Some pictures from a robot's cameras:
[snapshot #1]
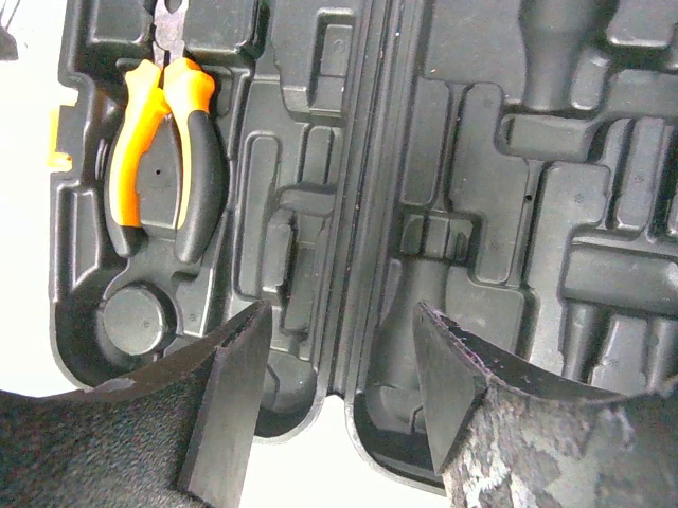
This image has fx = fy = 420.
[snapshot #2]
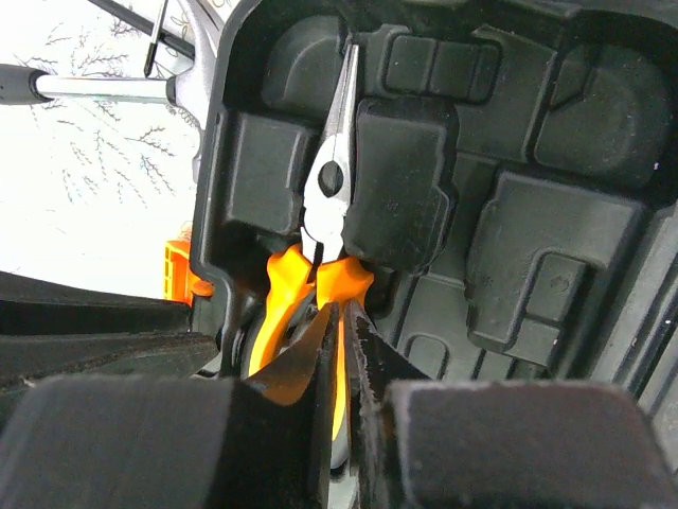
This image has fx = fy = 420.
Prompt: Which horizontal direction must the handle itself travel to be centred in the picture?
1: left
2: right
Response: 2

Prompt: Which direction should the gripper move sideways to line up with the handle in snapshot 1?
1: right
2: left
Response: 2

